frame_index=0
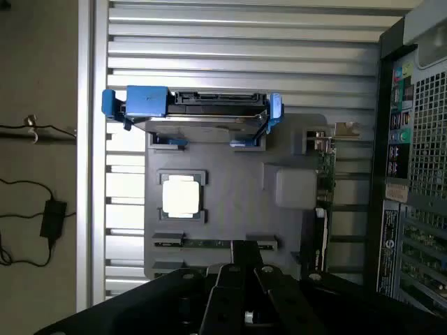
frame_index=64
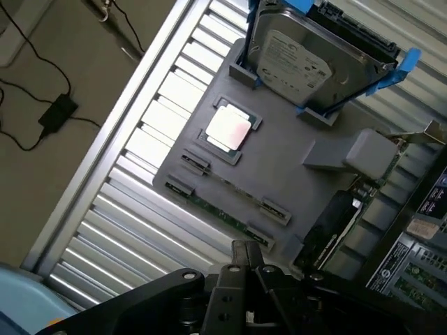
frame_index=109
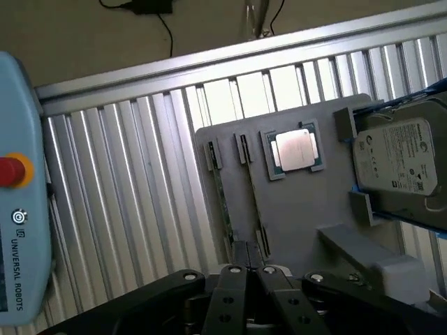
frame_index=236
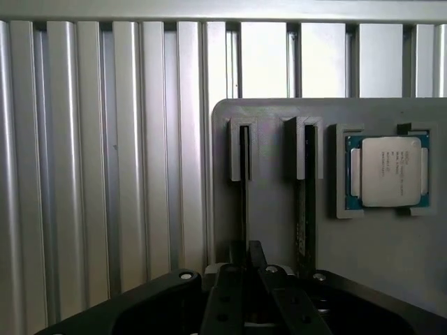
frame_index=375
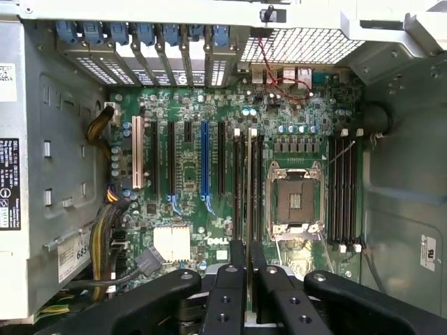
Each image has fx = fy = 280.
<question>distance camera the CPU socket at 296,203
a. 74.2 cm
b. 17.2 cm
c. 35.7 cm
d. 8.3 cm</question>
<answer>c.</answer>
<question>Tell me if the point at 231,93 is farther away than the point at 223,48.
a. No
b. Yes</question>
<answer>b.</answer>
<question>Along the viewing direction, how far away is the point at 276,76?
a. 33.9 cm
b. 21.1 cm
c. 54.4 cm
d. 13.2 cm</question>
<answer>a.</answer>
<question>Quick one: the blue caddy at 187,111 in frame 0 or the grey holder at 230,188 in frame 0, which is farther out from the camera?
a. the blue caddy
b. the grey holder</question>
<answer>b.</answer>
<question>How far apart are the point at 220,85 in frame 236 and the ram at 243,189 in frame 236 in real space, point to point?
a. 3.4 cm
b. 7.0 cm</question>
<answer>b.</answer>
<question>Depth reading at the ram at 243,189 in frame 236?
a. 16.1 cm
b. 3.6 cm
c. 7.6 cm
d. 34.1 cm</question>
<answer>a.</answer>
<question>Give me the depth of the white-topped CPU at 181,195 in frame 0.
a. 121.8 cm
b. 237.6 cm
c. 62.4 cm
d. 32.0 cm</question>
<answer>d.</answer>
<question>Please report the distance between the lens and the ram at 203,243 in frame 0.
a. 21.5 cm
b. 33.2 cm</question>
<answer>b.</answer>
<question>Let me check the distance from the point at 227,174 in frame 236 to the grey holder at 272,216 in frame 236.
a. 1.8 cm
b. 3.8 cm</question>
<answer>b.</answer>
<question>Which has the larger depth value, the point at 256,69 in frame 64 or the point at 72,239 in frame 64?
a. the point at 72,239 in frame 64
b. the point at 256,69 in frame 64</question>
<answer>a.</answer>
